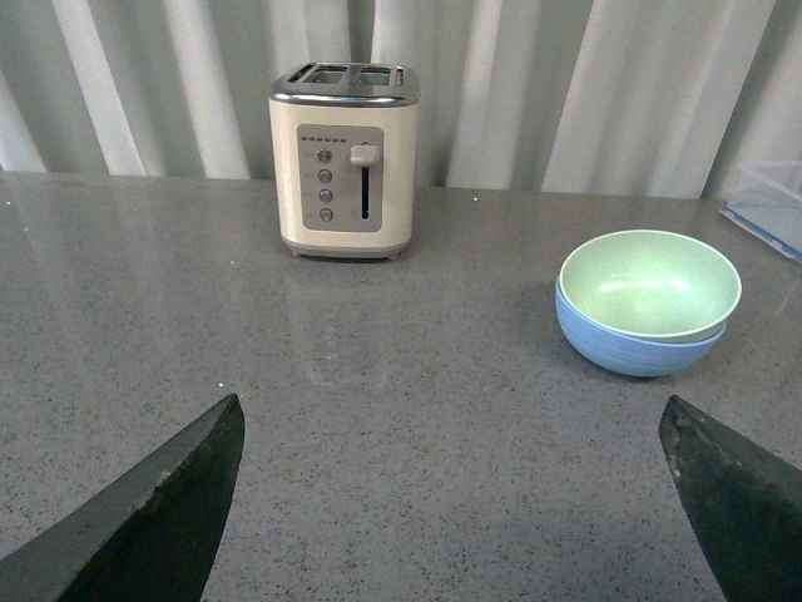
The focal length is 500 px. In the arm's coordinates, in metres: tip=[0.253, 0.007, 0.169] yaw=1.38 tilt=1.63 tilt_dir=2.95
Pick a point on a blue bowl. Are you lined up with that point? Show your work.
Blue bowl: pixel (633, 348)
Where the gripper would land if lowered vertically: below the picture
Gap right in the picture ≈ 0.166 m
Gap up in the picture ≈ 0.232 m
Picture right, in the arm's axes = (cos(yaw), sin(yaw)) = (cos(1.38), sin(1.38)) = (0.190, 0.982)
Picture up, in the arm's axes = (-sin(yaw), cos(yaw)) = (-0.982, 0.190)
Move = gap right × picture right + gap up × picture up = 0.166 × (0.190, 0.982) + 0.232 × (-0.982, 0.190) = (-0.196, 0.207) m
Target = tip + move = (0.253, 0.007) + (-0.196, 0.207) = (0.057, 0.214) m
Distance to move = √((-0.196)² + 0.207²) = 0.285 m
Lined up (within 0.02 m)? 0.285 ≥ 0.02, so no
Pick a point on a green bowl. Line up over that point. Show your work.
Green bowl: pixel (648, 282)
Where the gripper would land if lowered vertically: below the picture
Gap right in the picture ≈ 0.223 m
Gap up in the picture ≈ 0.337 m
Picture right, in the arm's axes = (cos(yaw), sin(yaw)) = (cos(1.38), sin(1.38)) = (0.190, 0.982)
Picture up, in the arm's axes = (-sin(yaw), cos(yaw)) = (-0.982, 0.190)
Move = gap right × picture right + gap up × picture up = 0.223 × (0.190, 0.982) + 0.337 × (-0.982, 0.190) = (-0.289, 0.283) m
Target = tip + move = (0.253, 0.007) + (-0.289, 0.283) = (-0.036, 0.290) m
Distance to move = √((-0.289)² + 0.283²) = 0.404 m
Lined up before the move (within 0.02 m)? 0.404 ≥ 0.02, so no
